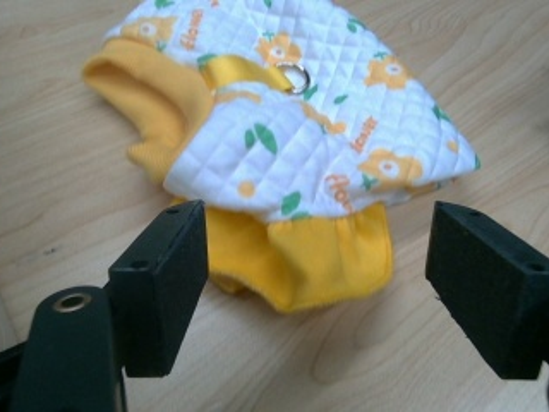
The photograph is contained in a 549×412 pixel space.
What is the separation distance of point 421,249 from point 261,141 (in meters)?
0.09

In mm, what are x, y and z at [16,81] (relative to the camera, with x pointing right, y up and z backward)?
(-154, 74, -225)

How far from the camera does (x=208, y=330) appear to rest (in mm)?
148

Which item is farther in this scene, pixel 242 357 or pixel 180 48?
pixel 180 48

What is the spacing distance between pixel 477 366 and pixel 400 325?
1.29 inches

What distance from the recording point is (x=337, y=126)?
0.610 feet

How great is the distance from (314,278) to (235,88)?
10.2 cm

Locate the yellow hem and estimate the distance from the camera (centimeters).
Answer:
(323, 258), 12.8 centimeters

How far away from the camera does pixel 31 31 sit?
25.4cm

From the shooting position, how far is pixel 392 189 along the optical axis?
165 mm

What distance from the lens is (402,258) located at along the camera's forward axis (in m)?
0.17

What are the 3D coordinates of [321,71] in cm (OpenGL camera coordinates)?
(2.8, 7.9, -21.6)

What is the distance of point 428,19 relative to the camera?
0.29 m

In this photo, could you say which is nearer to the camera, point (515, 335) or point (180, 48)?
point (515, 335)

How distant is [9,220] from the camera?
0.17 meters

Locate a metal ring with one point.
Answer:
(294, 78)

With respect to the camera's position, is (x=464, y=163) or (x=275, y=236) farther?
(x=464, y=163)

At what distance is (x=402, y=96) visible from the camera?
0.19 metres

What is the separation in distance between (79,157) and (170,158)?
0.07 metres
